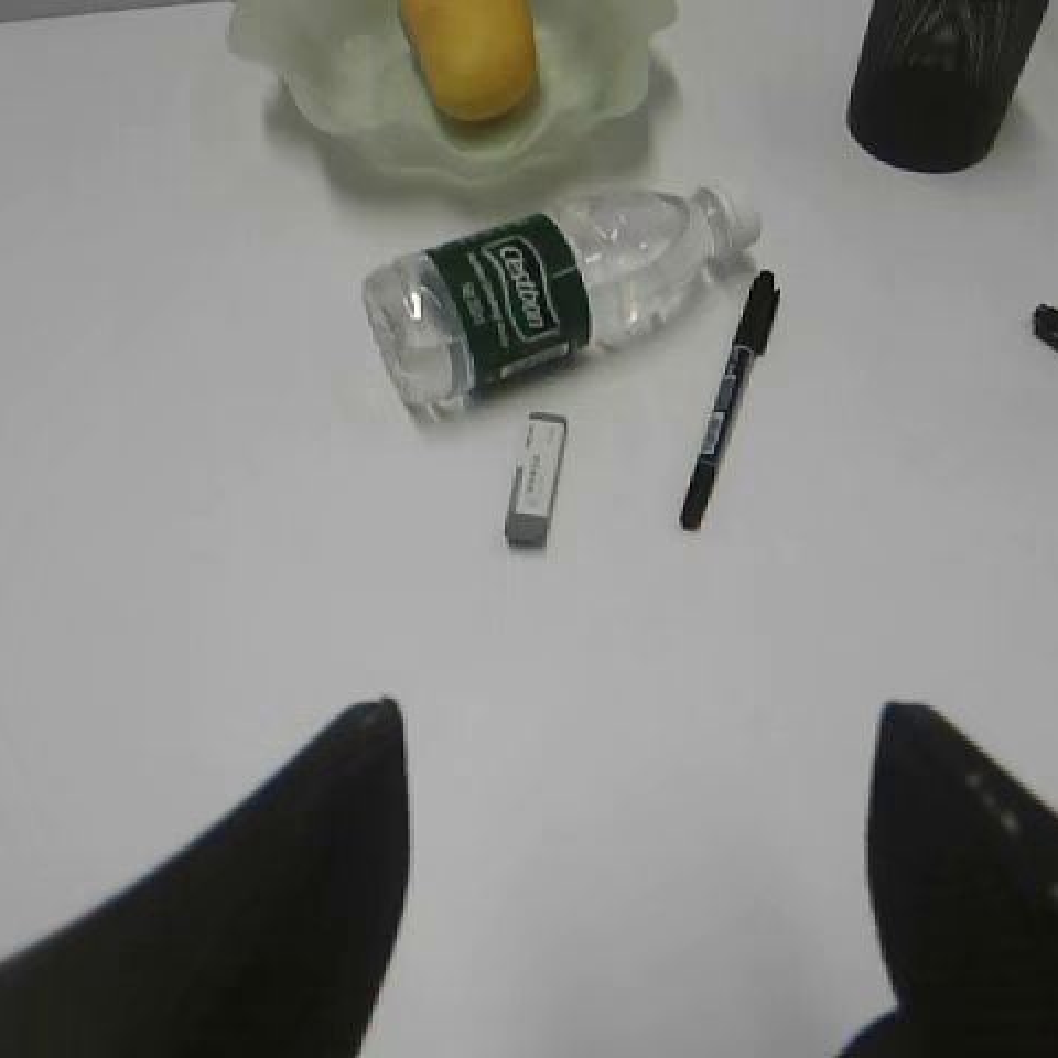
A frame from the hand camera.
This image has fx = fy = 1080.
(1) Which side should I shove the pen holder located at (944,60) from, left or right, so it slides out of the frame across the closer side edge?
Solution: left
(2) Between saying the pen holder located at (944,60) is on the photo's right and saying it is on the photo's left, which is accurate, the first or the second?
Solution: the first
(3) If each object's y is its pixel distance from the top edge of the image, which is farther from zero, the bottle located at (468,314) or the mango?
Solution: the bottle
